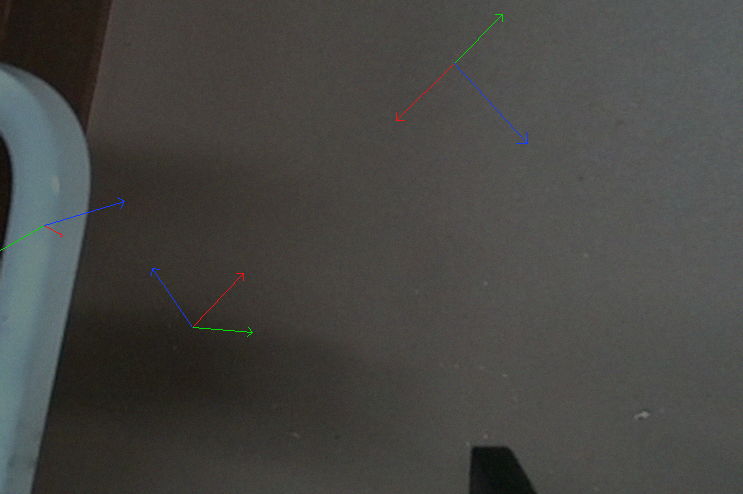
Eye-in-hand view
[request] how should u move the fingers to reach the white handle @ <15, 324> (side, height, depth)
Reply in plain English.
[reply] The fingertips need to go 2.9 cm left, 4.6 cm up and 4.4 cm back.
